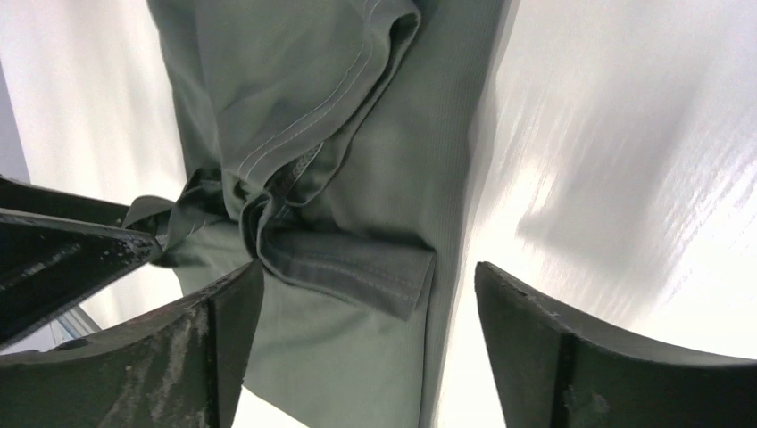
gripper goes 100 millimeters forward, fingertips past the shirt seen at (358,178)? (yes/no)
yes
To reach the folded sleeve hem seen at (347,273) in this image, which way should the shirt seen at (358,178) go vertically?
down
Which way — right or left — should the gripper move to back off from the folded sleeve hem seen at (347,273)?
right
Does a forward translation of 40 millimeters leave the gripper's fingertips short of the point level with the folded sleeve hem seen at (347,273)? (yes/no)
no
